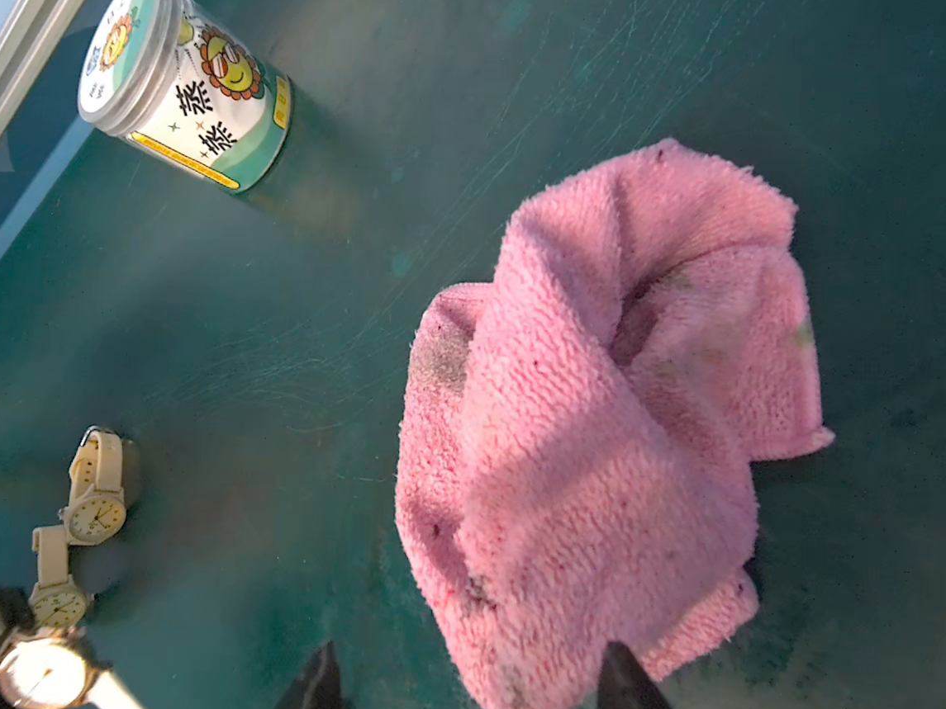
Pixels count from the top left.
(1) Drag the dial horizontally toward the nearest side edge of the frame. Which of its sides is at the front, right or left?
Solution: Left.
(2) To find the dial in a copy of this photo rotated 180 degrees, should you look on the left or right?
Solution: Right.
